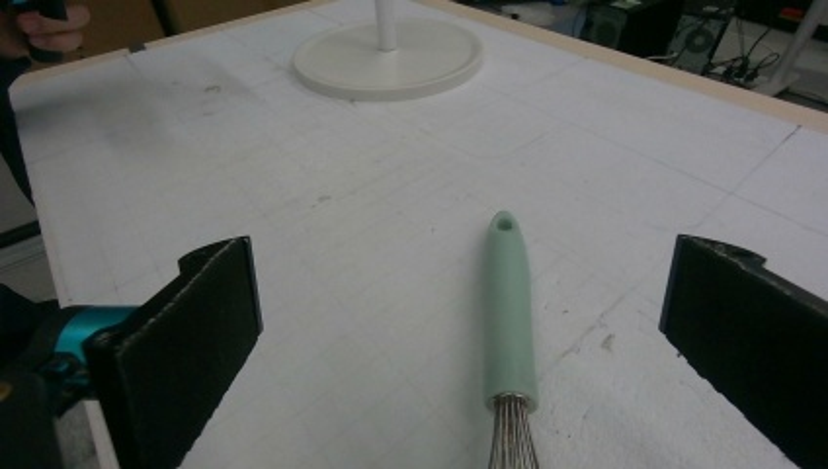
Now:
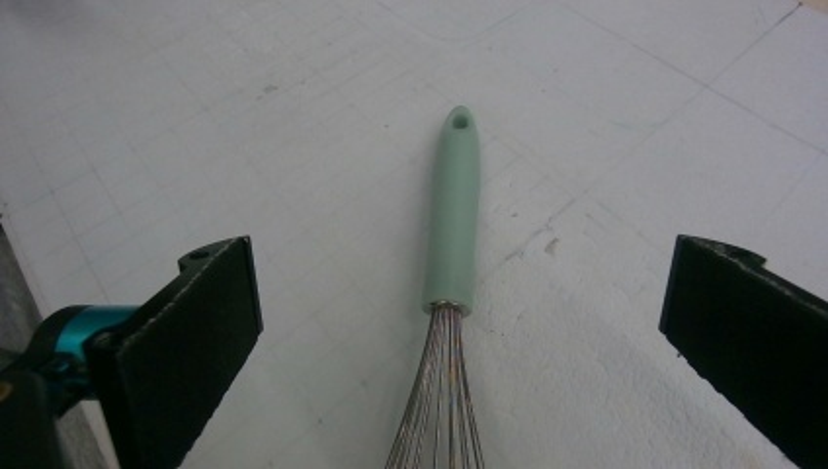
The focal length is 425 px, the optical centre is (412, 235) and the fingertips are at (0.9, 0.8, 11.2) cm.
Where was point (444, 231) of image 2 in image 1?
[499, 325]
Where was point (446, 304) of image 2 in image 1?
[512, 396]
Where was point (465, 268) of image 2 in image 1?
[527, 359]
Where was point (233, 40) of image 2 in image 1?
[291, 159]
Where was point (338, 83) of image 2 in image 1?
[386, 193]
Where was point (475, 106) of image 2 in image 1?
[516, 212]
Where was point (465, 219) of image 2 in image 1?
[519, 314]
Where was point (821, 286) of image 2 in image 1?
out of view
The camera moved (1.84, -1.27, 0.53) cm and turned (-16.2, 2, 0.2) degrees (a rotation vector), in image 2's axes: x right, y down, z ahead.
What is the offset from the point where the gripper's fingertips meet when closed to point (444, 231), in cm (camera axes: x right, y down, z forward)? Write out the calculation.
In image 1: (499, 325)
Lens distortion: small
With the camera's turn undone = (499, 325) rotated by (16.2, -2, -0.2) degrees = (482, 203)
Disparity in x = 482 - 444 = 38 px
Pixels from centre = 482 - 412 = 70 px
Depth = (focal length * move right - pixels from centre * move ahead) / disparity = (425 * 1.84 - 70 * 0.53) / 38 = (782 - 37.1) / 38 = 744.9 / 38 = 19.6 cm
Right of the camera = (x - centre x) * depth / focal length = (444 - 412) * 19.6 / 425 = 1.5 cm
Down from the camera = (y - centre y) * depth / focal length = (231 - 235) * 19.6 / 425 = -0.2 cm
From the fingertips = (right, down, depth) - fingertips = (1.5, -0.2, 19.6) - (0.9, 0.8, 11.2) = (0.6, -1.0, 8.4) cm
Between the fingers? no
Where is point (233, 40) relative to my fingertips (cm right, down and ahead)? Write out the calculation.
In image 1: (291, 159)
Lens distortion: small, but the shift is too small to rely on once the turn is undone
Estimated depth: about 29.4 cm
Right of the camera: about -12.5 cm
Down from the camera: about -13.6 cm
From the fingertips = (right, down, depth) - fingertips = (-12.5, -13.6, 29.4) - (0.9, 0.8, 11.2) = (-13.4, -14.4, 18.2) cm
Between the fingers? no
